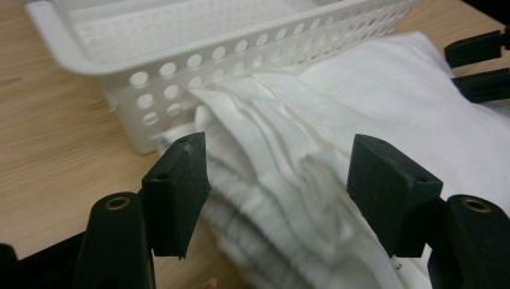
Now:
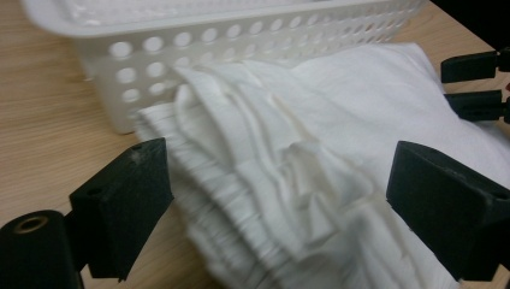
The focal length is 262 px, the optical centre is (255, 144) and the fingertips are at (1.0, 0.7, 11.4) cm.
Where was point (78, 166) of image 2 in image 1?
[108, 190]
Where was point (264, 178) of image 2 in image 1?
[286, 187]
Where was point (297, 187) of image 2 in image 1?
[318, 192]
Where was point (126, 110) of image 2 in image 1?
[147, 132]
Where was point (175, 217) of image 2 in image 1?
[204, 229]
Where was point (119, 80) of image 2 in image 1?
[139, 106]
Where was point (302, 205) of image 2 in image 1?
[325, 209]
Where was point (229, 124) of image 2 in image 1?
[247, 138]
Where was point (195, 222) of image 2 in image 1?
[226, 235]
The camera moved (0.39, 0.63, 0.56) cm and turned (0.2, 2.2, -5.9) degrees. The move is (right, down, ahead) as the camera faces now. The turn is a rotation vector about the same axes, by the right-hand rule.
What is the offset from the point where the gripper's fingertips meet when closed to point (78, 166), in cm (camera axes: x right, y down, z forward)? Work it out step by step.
In image 1: (108, 190)
Lens distortion: small
Without the rotation = (108, 190) rotated by (-0.2, -2.2, 5.9) degrees = (90, 176)
Disparity in x = 90 - 78 = 12 px
Pixels from centre = 90 - 255 = -165 px
Depth = (focal length * move right - pixels from centre * move ahead) / disparity = (262 * 0.39 - (-165) * 0.56) / 12 = (102.18 - (-92.4)) / 12 = 194.58 / 12 = 16.2 cm
Right of the camera = (x - centre x) * depth / focal length = (78 - 255) * 16.2 / 262 = -10.9 cm
Down from the camera = (y - centre y) * depth / focal length = (166 - 144) * 16.2 / 262 = 1.4 cm
From the fingertips = (right, down, depth) - fingertips = (-10.9, 1.4, 16.2) - (1.0, 0.7, 11.4) = (-11.9, 0.7, 4.8) cm
Would the fingertips close on that exact spot? no
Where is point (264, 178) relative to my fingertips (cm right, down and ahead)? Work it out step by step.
In image 1: (286, 187)
Lens distortion: small
Without the rotation = (286, 187) rotated by (-0.2, -2.2, 5.9) degrees = (271, 190)
Disparity in y = 190 - 178 = 12 px
Pixels from centre = 190 - 144 = 46 px
Depth = (focal length * move down - pixels from centre * move ahead) / disparity = (262 * 0.63 - 46 * 0.56) / 12 = (165.06 - 25.76) / 12 = 139.3 / 12 = 11.6 cm
Right of the camera = (x - centre x) * depth / focal length = (264 - 255) * 11.6 / 262 = 0.4 cm
Down from the camera = (y - centre y) * depth / focal length = (178 - 144) * 11.6 / 262 = 1.5 cm
From the fingertips = (right, down, depth) - fingertips = (0.4, 1.5, 11.6) - (1.0, 0.7, 11.4) = (-0.6, 0.8, 0.2) cm
Would the fingertips close on that exact spot? yes
